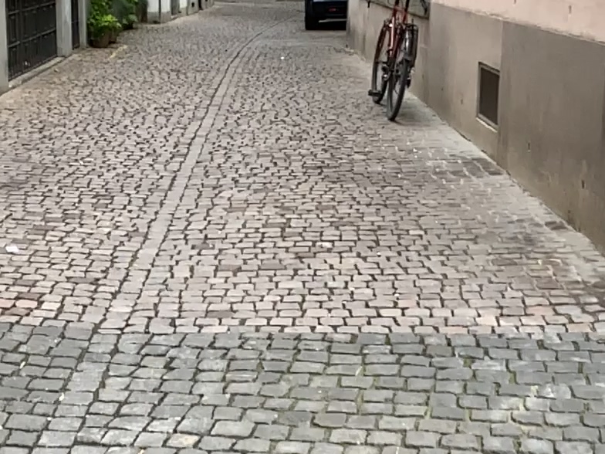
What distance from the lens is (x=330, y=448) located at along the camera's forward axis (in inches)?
138

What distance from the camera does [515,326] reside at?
458cm

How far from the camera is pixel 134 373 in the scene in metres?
4.10

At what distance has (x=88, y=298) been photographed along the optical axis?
4920 mm

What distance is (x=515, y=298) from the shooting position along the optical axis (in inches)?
193
